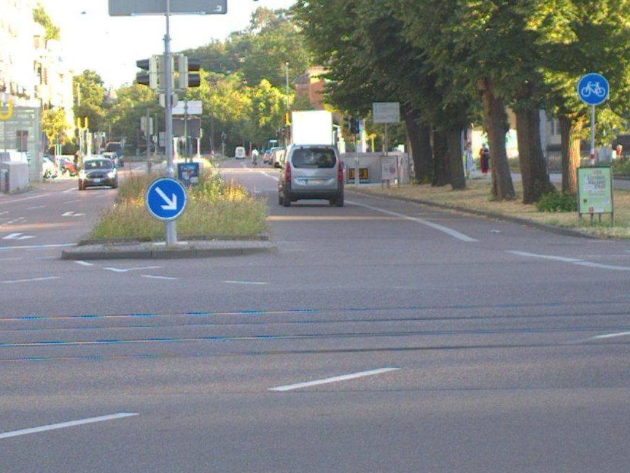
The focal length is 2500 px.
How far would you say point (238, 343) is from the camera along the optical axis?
63.3ft

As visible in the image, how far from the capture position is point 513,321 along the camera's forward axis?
20.8 m

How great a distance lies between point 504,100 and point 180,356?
172 ft

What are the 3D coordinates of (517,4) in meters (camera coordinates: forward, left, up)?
(54.97, -4.45, 5.07)

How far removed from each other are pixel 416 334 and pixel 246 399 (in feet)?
15.1

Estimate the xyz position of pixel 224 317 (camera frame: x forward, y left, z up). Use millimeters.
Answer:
(22224, 800, -717)

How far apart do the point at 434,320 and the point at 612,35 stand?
3428 cm

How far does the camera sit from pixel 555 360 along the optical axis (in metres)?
17.3

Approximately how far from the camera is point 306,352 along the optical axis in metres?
18.4

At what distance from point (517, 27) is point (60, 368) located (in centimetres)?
4071

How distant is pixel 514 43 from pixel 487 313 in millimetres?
35542

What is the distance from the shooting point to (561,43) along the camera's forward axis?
54.1 meters

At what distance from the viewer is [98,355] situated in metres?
18.6

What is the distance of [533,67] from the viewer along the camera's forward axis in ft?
192

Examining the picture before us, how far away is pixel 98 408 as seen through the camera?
14.8 m

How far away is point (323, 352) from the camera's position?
18.3m

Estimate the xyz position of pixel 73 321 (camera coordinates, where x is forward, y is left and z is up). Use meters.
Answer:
(22.01, 2.14, -0.75)
